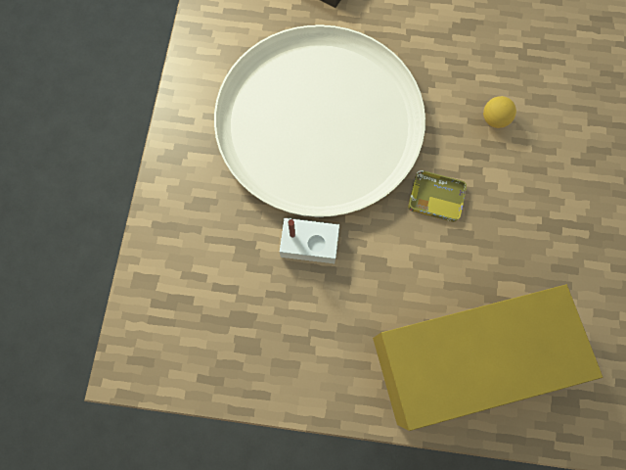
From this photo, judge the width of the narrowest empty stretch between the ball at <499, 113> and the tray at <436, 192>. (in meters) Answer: 0.084
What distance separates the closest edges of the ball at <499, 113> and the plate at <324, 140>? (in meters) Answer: 0.078
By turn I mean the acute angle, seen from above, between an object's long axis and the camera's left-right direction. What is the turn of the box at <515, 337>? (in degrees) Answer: 14
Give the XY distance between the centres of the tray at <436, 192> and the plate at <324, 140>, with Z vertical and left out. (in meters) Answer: 0.178
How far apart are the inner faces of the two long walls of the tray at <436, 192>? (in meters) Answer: 0.050
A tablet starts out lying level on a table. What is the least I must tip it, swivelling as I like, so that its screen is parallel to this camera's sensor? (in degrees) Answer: 15
